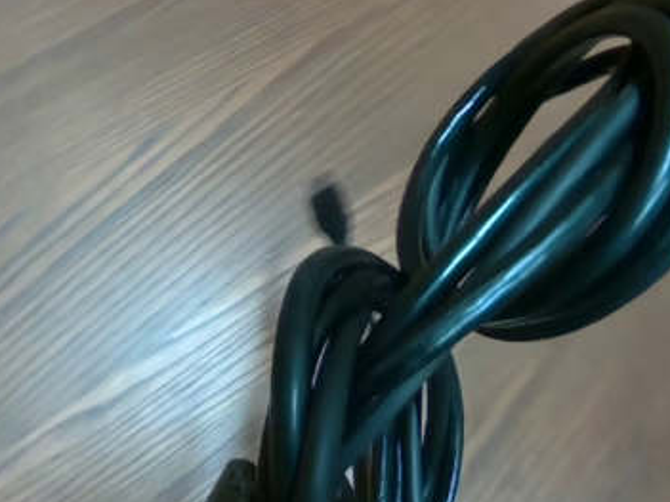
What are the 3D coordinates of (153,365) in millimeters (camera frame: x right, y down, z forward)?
(-110, 69, 368)

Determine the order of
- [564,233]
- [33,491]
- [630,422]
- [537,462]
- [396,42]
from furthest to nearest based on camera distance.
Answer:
1. [396,42]
2. [630,422]
3. [537,462]
4. [33,491]
5. [564,233]

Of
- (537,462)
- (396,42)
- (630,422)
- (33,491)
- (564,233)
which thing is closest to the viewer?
(564,233)

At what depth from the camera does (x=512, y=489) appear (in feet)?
1.319

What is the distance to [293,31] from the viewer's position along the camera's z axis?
475 mm

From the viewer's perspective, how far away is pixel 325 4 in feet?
1.610

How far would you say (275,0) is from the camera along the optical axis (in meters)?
0.480

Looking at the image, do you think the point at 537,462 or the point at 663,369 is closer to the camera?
the point at 537,462

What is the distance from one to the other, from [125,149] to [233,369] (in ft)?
0.534

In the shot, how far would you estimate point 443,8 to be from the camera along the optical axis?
521 millimetres

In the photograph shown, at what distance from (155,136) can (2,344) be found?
165 mm

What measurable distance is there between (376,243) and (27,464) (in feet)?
0.844

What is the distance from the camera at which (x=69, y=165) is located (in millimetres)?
395

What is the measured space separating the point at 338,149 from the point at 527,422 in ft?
0.750

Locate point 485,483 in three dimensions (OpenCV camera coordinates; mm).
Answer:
(96, 150, 398)

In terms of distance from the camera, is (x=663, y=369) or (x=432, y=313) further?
(x=663, y=369)

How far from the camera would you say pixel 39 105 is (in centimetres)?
40.3

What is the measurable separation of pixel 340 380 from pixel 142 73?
395 millimetres

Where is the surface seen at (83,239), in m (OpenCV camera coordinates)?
(-0.158, -0.007, 0.382)

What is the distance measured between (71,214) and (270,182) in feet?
0.432

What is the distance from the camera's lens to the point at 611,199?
0.294ft

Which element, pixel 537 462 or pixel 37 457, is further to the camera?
pixel 537 462

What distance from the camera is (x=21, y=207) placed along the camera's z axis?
1.241ft
